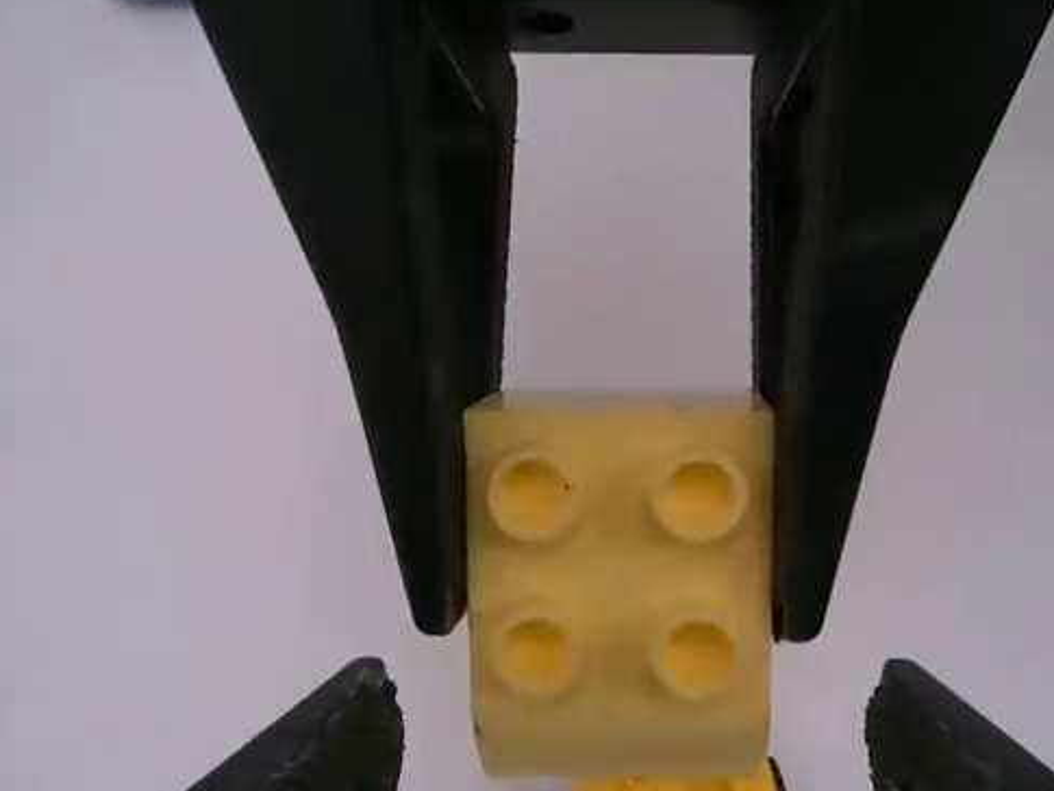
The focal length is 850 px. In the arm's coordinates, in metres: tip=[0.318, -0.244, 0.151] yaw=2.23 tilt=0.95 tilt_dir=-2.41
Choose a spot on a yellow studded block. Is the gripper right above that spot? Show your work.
Yellow studded block: at (622, 598)
Going straight down, the gripper lands at: (629, 707)
Gap right in the image ≈ 0.001 m
Gap up in the image ≈ 0.008 m
Image right, in the arm's axes = (cos(yaw), sin(yaw)) = (cos(2.23), sin(2.23)) = (-0.612, 0.790)
Image up, in the arm's axes = (-sin(yaw), cos(yaw)) = (-0.790, -0.612)
Move = gap right × image right + gap up × image up = 0.001 × (-0.612, 0.790) + 0.008 × (-0.790, -0.612) = (-0.007, -0.004) m
New position = tip + move = (0.318, -0.244) + (-0.007, -0.004) = (0.311, -0.248) m
Length of the move = √((-0.007)² + (-0.004)²) = 0.008 m
Lined up (within 0.02 m)? 0.008 < 0.02, so yes
